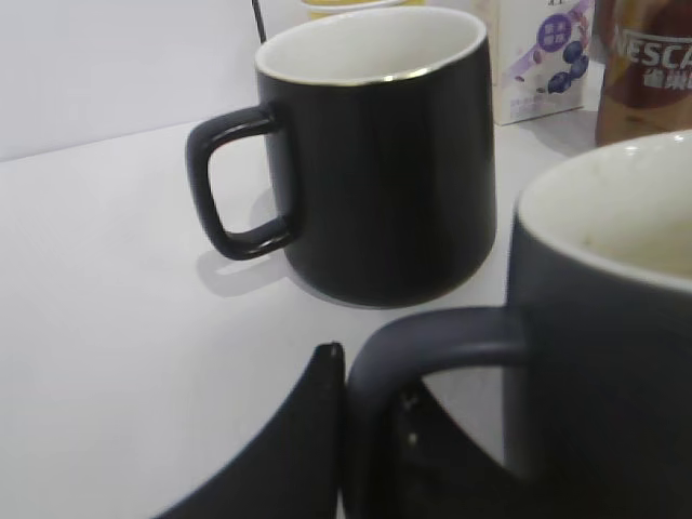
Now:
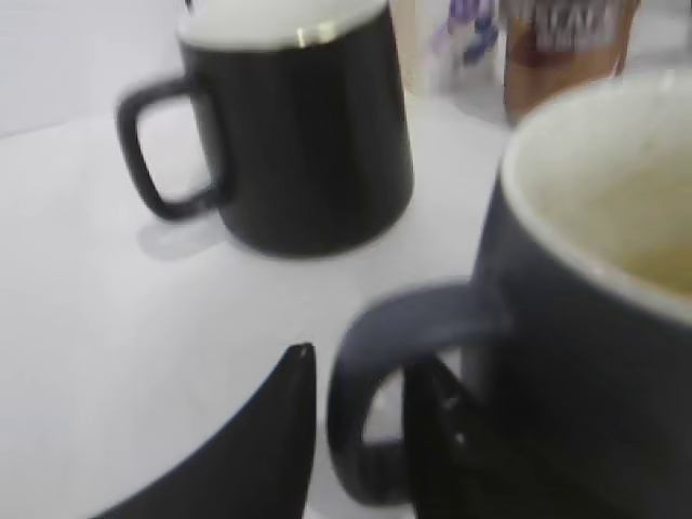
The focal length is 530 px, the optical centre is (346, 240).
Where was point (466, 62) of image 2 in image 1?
[551, 91]
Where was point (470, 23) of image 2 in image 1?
[559, 52]
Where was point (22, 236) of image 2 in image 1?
[83, 254]
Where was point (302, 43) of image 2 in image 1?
[388, 78]
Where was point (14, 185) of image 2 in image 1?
[80, 199]
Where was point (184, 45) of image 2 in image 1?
[261, 75]
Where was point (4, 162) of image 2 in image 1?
[72, 175]
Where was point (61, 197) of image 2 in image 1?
[124, 215]
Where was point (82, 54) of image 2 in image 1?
[154, 70]
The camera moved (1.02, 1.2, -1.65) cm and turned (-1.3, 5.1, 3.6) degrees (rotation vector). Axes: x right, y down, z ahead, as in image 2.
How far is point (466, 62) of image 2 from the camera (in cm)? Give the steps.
Match in image 1: (551, 91)
Lens distortion: small
With the camera's turn undone = (551, 91) rotated by (1.3, -5.1, -3.6) degrees = (490, 72)
Shift in x = 490 - 466 = 24 px
Pixels from centre = 490 - 346 = 144 px
Depth = (focal length × move right - pixels from centre × move ahead) / shift = (530 × 1.02 - 144 × (-1.65)) / 24 = (540.6 - (-237.6)) / 24 = 778.2 / 24 = 32.4 cm
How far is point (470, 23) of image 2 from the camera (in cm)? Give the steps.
Match in image 1: (559, 52)
Lens distortion: small
With the camera's turn undone = (559, 52) rotated by (1.3, -5.1, -3.6) degrees = (495, 33)
Shift in x = 495 - 470 = 25 px
Pixels from centre = 495 - 346 = 149 px
Depth = (focal length × move right - pixels from centre × move ahead) / shift = (530 × 1.02 - 149 × (-1.65)) / 25 = (540.6 - (-245.85)) / 25 = 786.45 / 25 = 31.5 cm
